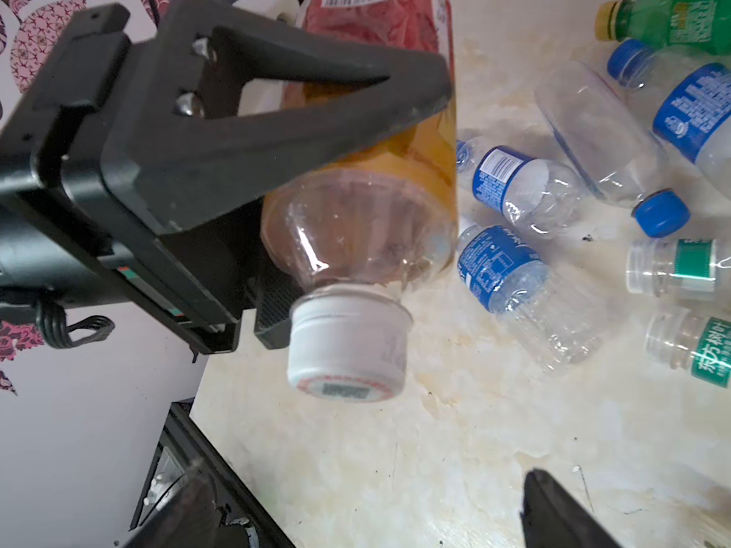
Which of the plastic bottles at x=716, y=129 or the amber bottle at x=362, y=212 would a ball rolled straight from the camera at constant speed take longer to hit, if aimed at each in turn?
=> the plastic bottles
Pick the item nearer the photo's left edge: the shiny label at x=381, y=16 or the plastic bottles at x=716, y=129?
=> the shiny label
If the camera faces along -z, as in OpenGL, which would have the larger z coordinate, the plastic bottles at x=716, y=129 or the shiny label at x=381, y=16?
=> the shiny label
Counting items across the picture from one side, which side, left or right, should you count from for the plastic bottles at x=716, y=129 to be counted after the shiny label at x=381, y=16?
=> left
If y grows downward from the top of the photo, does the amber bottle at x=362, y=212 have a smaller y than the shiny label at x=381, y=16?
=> no
